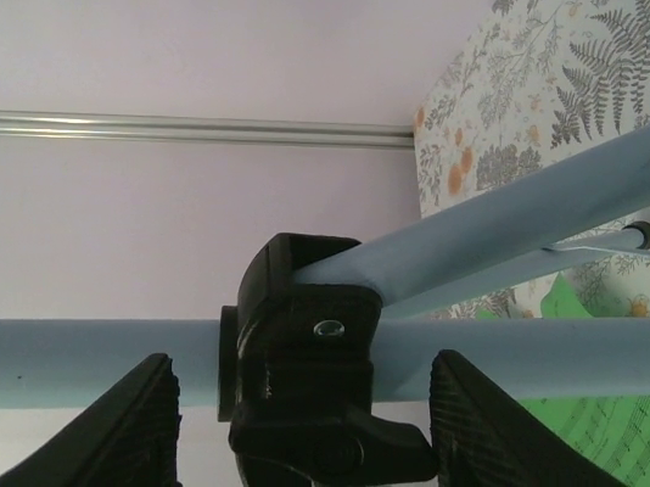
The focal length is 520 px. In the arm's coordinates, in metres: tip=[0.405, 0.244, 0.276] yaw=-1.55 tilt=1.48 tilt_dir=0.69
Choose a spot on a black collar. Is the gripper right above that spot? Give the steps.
Black collar: at (314, 378)
Where the gripper would land: (308, 385)
Error right in the picture ≈ -0.003 m
Error up in the picture ≈ 0.002 m
Picture right, in the arm's axes = (cos(yaw), sin(yaw)) = (cos(-1.55), sin(-1.55)) = (0.021, -1.000)
Picture up, in the arm's axes = (-sin(yaw), cos(yaw)) = (1.000, 0.021)
Move = error right · picture right + error up · picture up = -0.003 · (0.021, -1.000) + 0.002 · (1.000, 0.021) = (0.002, 0.003) m
Goal = tip + move = (0.405, 0.244) + (0.002, 0.003) = (0.407, 0.247) m
Distance to move = √(0.002² + 0.003²) = 0.004 m
Lined up (within 0.02 m)? 0.004 < 0.02, so yes
